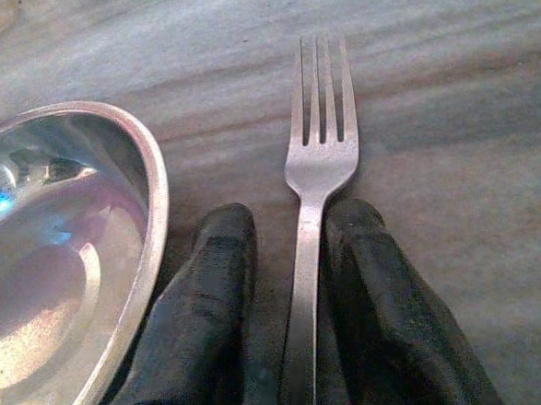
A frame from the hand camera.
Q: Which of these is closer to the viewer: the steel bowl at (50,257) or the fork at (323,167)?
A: The fork is closest.
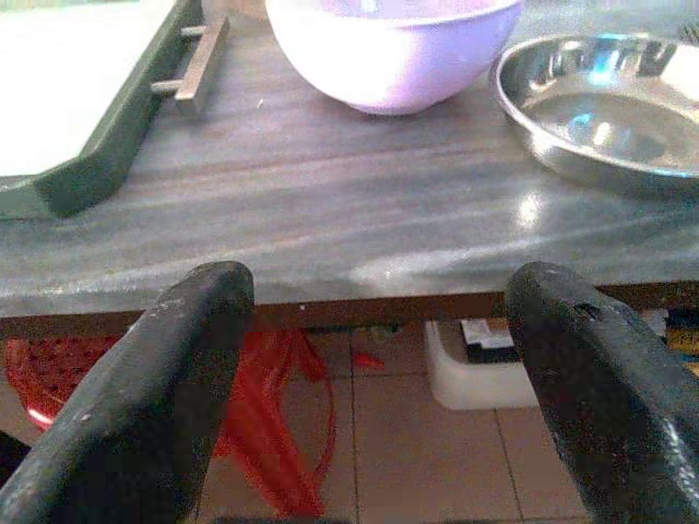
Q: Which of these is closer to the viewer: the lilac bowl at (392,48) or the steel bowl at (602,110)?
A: The lilac bowl is closest.
